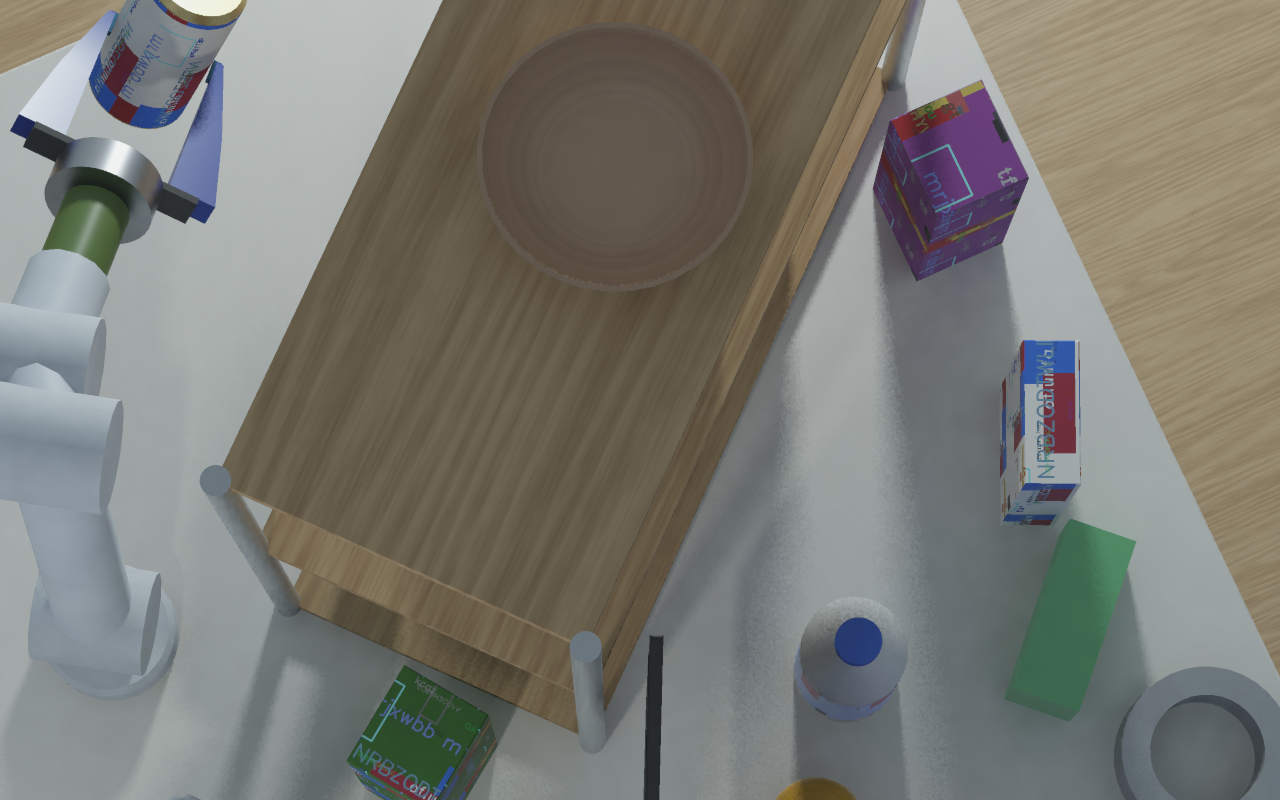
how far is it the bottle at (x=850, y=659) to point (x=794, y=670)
Around 0.5 ft, point to point.
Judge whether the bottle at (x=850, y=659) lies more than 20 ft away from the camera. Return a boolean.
false
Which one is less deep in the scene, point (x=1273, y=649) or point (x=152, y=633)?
That's point (x=152, y=633).
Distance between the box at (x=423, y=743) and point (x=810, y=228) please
I'd say 1.6 ft.
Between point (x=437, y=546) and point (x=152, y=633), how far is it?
Roughly 1.6 ft.
